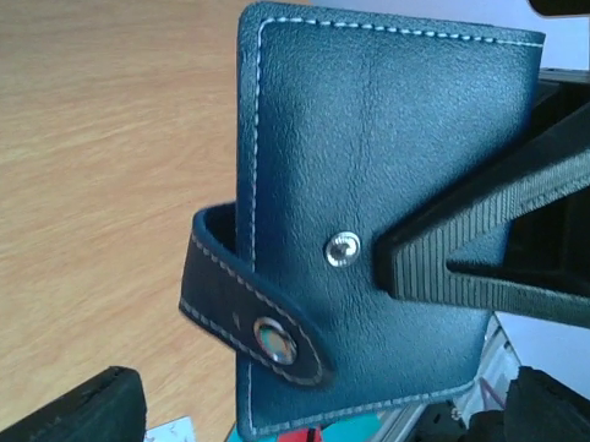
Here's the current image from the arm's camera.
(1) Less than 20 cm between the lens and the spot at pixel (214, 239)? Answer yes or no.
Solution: Yes.
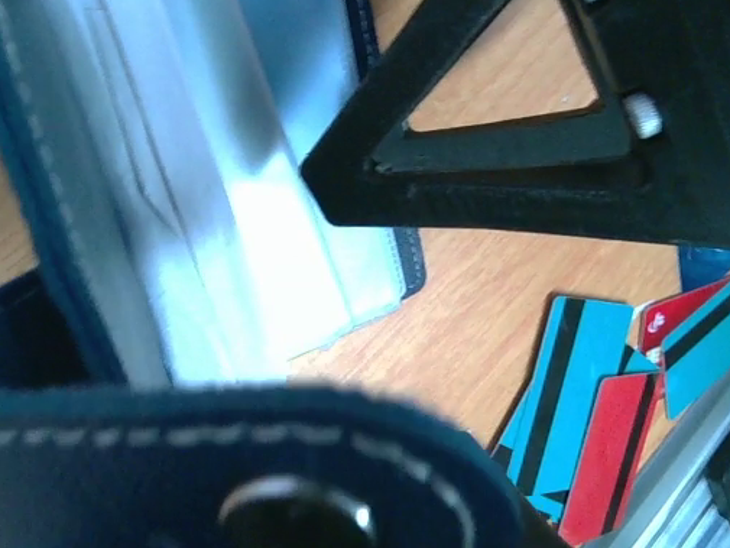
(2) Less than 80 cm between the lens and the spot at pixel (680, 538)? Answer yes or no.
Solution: Yes.
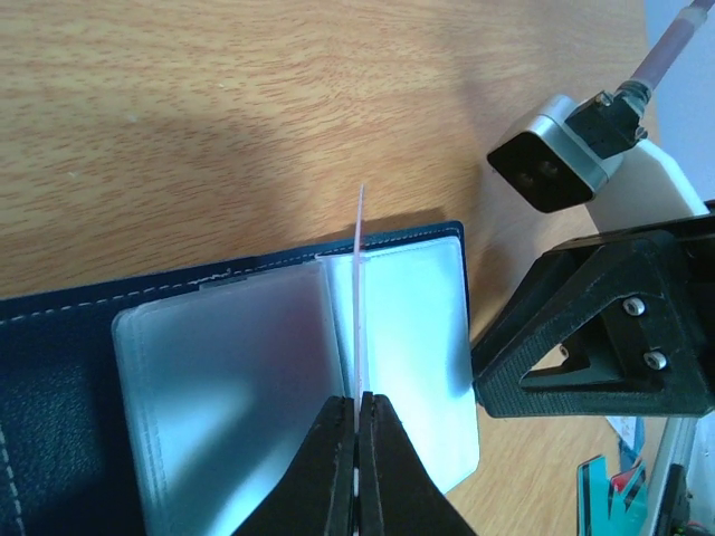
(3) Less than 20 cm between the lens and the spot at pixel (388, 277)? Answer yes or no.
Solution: Yes.
